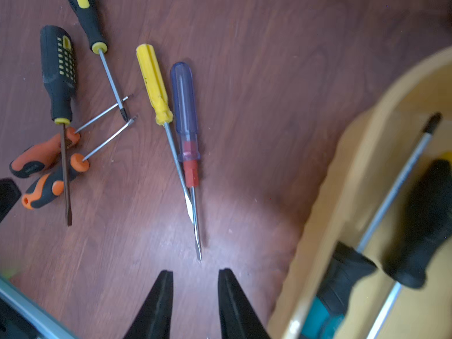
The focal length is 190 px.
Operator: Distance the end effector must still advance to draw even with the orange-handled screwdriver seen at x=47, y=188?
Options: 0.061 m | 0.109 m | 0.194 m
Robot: 0.109 m
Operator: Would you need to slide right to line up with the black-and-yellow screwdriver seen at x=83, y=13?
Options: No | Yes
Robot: No
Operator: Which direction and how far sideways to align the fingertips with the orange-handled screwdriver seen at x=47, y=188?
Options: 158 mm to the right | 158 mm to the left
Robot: 158 mm to the left
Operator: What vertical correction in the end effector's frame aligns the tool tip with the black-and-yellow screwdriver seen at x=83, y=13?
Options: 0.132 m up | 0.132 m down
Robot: 0.132 m up
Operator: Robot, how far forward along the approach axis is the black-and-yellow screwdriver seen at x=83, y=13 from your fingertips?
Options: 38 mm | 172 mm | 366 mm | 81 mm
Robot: 172 mm
